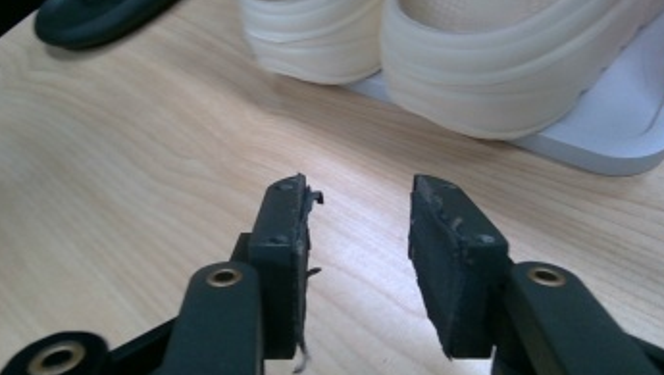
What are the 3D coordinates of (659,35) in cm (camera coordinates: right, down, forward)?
(14.7, -6.9, 18.9)

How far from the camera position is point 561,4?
14.1cm

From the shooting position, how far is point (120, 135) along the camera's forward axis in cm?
26.9

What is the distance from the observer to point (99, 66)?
0.32 meters

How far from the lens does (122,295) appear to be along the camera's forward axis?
0.666 feet

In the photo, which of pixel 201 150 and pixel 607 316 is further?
pixel 201 150

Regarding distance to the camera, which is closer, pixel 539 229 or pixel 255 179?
pixel 539 229

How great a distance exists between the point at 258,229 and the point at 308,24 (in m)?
0.13

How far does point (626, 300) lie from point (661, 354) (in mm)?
102

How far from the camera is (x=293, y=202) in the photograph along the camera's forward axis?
9.1 cm

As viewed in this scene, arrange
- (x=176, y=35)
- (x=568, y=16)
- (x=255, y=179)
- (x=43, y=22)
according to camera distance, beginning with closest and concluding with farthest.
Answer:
(x=568, y=16) < (x=255, y=179) < (x=176, y=35) < (x=43, y=22)

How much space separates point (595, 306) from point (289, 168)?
16.9 centimetres

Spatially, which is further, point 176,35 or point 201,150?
point 176,35

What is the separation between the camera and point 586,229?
0.16 meters

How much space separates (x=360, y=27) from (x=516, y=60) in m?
0.07

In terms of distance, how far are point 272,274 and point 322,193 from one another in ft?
0.43

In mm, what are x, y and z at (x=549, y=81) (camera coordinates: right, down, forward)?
(80, -39, 154)

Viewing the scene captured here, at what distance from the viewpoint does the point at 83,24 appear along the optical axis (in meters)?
0.33

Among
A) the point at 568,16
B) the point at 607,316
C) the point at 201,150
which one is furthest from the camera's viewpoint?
the point at 201,150

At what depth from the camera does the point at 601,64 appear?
17.2 cm

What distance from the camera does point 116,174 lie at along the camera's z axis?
0.25m

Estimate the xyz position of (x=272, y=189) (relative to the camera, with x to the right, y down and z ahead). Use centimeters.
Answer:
(-1.4, 0.0, 10.1)
